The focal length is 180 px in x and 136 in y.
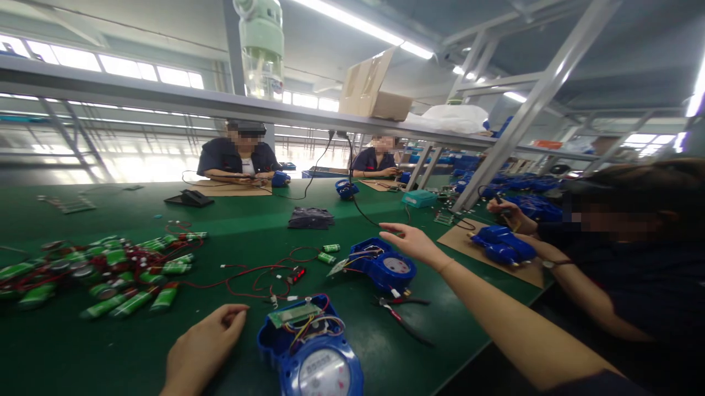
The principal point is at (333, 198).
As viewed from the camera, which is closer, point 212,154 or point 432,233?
point 432,233

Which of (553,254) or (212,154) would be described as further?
(212,154)

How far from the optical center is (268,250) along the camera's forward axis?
49.8cm

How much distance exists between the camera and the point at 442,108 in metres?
0.622

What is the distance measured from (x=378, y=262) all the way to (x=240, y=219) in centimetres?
52.3

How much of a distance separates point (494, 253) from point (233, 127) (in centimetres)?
140.8

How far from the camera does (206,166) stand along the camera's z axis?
985 mm

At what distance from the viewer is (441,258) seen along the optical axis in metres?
0.300

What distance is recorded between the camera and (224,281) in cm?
38.5

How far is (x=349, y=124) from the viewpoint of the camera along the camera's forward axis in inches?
18.04

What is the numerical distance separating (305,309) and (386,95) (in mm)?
566

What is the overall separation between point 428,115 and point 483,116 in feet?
0.631

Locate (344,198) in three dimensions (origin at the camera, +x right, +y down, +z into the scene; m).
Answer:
(0.061, -0.002, 0.955)

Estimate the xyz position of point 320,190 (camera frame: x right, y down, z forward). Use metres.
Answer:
(-0.069, -0.059, 0.963)

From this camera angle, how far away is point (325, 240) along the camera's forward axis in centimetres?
57.2

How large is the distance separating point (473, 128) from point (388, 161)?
45.82 inches

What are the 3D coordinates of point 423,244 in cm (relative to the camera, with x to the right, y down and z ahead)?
(16.4, 11.3, 32.2)

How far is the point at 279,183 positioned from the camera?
1.068 metres

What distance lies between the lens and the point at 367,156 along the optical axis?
1.514 meters

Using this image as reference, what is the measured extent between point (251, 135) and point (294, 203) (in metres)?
0.618
